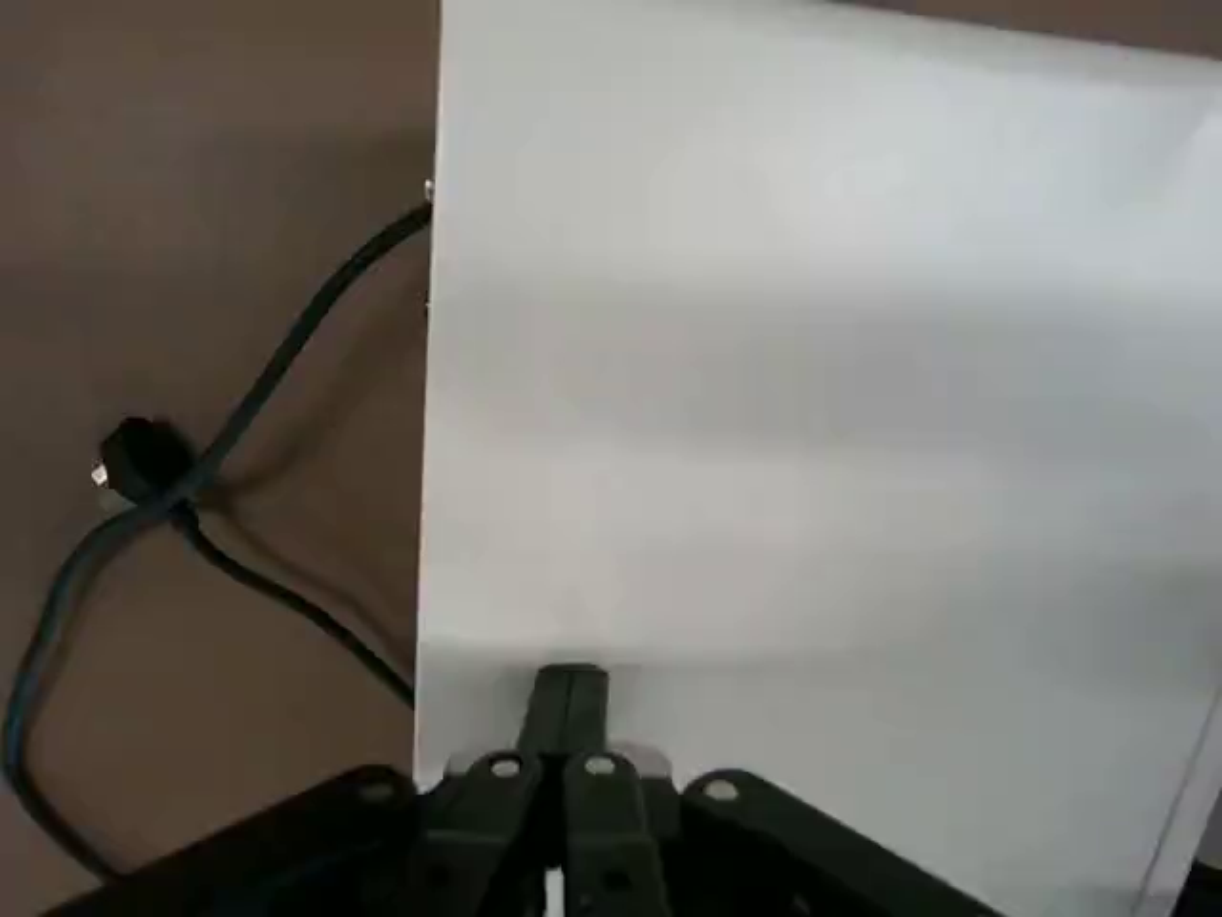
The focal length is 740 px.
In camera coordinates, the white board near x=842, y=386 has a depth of 14.2 cm.
